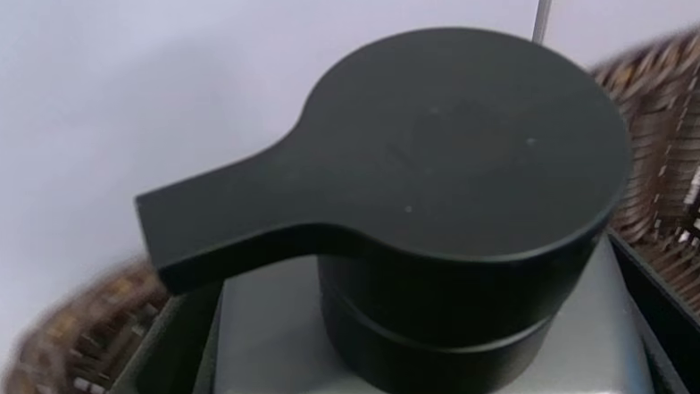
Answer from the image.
the surface at (502, 311) z-depth: 6.2 cm
closer to viewer the surface at (629, 14) vs the surface at (91, 215): the surface at (91, 215)
farther object (the surface at (450, 321) | the surface at (70, 155)): the surface at (70, 155)
